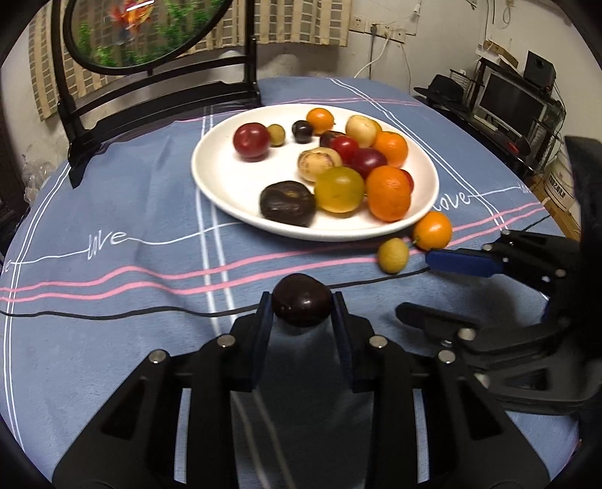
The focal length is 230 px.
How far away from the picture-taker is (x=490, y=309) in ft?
0.465

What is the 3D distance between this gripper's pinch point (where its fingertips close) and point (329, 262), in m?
0.048

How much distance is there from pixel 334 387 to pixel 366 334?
0.188 ft

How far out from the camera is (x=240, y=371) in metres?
0.066

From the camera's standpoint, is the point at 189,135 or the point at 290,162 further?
the point at 189,135

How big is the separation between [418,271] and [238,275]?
13.9cm

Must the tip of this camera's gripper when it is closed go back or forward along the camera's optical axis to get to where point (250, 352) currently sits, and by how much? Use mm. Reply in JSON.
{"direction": "back", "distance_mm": 55}

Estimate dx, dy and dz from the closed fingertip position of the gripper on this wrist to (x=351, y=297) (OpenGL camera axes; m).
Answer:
(0.036, -0.005, -0.022)

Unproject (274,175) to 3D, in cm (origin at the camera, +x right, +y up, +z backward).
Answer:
(-2.6, 6.4, -22.6)

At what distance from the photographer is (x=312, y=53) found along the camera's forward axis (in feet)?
2.589

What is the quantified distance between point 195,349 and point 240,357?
2.68 inches

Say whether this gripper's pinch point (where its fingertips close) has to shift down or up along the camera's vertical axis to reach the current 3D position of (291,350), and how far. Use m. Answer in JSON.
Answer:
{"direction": "down", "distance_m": 0.032}

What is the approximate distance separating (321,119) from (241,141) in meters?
0.113

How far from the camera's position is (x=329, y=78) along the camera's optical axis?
48.1cm

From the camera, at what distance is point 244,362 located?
0.070 meters

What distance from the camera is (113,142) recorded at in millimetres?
298

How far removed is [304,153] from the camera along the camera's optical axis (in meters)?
0.203

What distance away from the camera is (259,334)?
3.44 inches

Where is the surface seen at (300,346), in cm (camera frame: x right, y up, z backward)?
(0.0, -6.5, -13.0)

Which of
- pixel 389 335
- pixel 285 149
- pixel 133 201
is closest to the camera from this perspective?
pixel 389 335

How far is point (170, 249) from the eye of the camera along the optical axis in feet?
0.549

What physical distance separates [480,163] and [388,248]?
11.70 inches

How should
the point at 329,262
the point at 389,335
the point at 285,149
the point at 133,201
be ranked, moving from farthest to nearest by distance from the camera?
1. the point at 285,149
2. the point at 133,201
3. the point at 329,262
4. the point at 389,335

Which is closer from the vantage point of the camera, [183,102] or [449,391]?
[449,391]

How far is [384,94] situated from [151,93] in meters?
0.916

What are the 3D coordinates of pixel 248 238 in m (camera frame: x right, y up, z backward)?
(-0.040, 0.000, -0.175)

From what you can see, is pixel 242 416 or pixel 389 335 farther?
pixel 389 335
